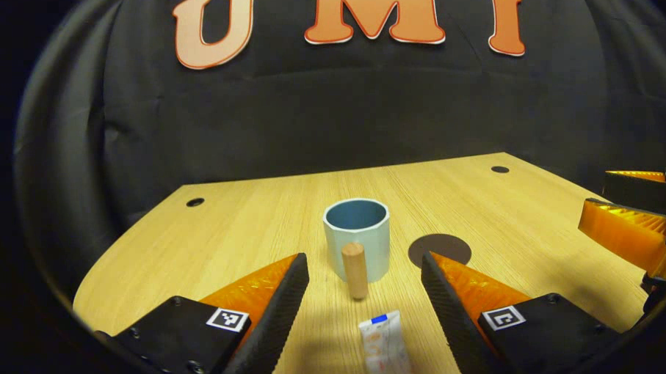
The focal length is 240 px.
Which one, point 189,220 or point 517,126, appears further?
point 517,126

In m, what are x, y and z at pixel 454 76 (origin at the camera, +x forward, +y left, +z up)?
(0.565, -0.362, 0.375)

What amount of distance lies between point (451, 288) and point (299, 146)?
2.089 ft

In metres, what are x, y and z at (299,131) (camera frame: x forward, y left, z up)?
(0.662, 0.101, 0.180)

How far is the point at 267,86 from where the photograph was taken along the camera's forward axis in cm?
59.5

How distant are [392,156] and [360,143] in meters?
0.110

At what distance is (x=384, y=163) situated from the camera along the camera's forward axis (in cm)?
70.8

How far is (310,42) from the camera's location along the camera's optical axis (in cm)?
52.8

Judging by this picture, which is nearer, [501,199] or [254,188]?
[501,199]

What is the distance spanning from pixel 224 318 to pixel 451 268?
0.400 ft

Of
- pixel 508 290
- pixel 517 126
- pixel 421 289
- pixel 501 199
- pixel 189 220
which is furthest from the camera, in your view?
pixel 517 126

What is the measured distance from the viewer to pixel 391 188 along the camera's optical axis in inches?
22.24

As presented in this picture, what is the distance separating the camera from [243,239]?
0.419 meters

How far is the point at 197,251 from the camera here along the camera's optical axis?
0.383 metres

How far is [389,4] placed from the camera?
458mm

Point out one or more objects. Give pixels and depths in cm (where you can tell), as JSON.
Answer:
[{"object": "pale blue cup", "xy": [358, 236], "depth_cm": 25.9}, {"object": "wooden table", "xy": [261, 226], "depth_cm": 45.8}, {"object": "white toothpaste tube", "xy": [391, 365]}, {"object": "dark round coaster", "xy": [439, 249]}]

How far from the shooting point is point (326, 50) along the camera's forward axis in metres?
0.545

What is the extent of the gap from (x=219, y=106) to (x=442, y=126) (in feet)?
2.273
